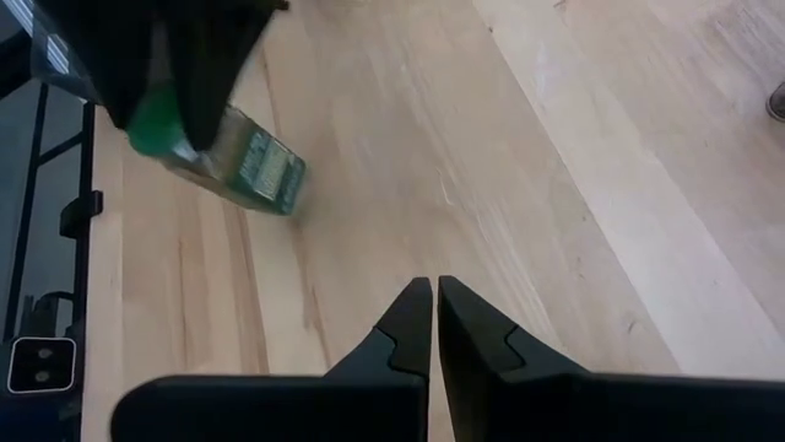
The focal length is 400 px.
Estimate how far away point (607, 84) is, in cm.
25.4
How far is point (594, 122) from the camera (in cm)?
25.0
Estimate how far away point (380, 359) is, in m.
0.062
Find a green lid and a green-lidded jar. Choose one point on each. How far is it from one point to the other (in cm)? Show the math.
Green lid: at (153, 129), depth ≈ 18.8 cm
Green-lidded jar: at (249, 170), depth ≈ 23.0 cm
Offset in the image plane ≈ 3.4 cm
Depth offset = 23.0 - 18.8 = 4.2 cm
Distance = sqrt(offset in the image plane^2 + depth offset^2) = sqrt(3.4^2 + 4.2^2) = 5.4 cm
